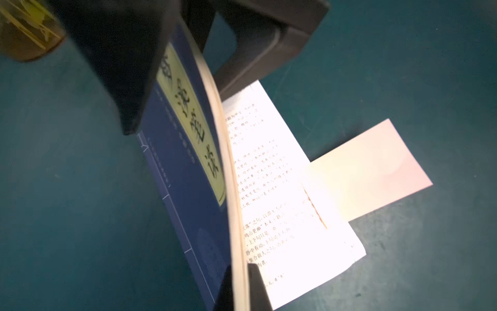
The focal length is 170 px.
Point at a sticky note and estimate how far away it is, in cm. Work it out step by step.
Location: (370, 167)
Edge pixels: (314, 205), (410, 151)
Apparent size = sqrt((410 - 314)^2 + (205 - 151)^2) = 110 px
Actual size: about 8.4 cm
Distance from the camera = focal length * actual size / apparent size = 170 * 8.4 / 110 = 13.0 cm
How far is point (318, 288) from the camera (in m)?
0.13
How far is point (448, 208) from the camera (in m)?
0.13
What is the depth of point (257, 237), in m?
0.14
